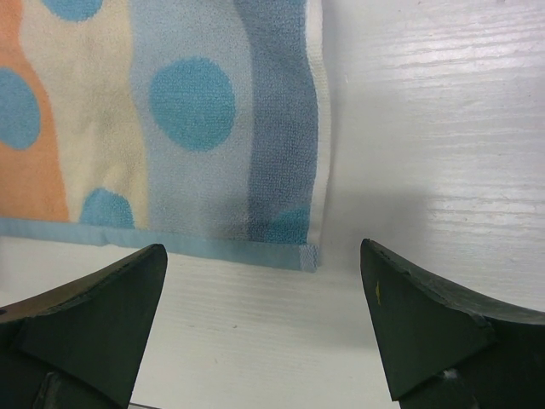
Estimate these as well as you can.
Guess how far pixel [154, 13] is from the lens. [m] The depth is 0.160m.
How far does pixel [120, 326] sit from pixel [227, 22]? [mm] Around 133mm, point to point.
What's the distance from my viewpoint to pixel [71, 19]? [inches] That's 6.7in.
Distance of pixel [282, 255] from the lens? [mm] 178mm or so.
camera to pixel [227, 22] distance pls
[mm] That's 152mm.
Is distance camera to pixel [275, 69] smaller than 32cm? Yep.
